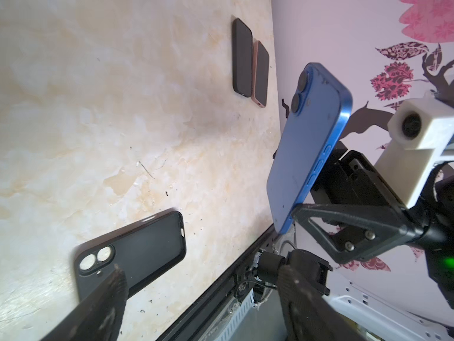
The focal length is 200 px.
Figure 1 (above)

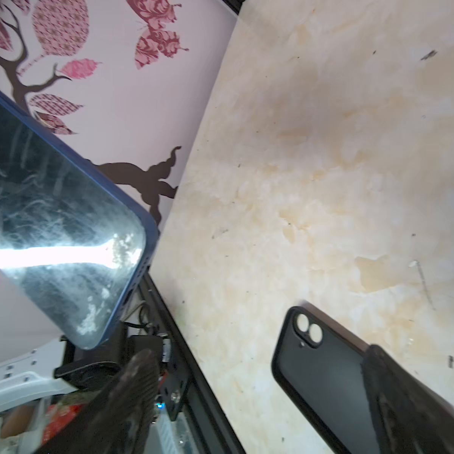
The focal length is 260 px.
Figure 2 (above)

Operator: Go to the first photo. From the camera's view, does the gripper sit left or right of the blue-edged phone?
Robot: left
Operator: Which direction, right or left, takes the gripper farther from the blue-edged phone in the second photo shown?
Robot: right
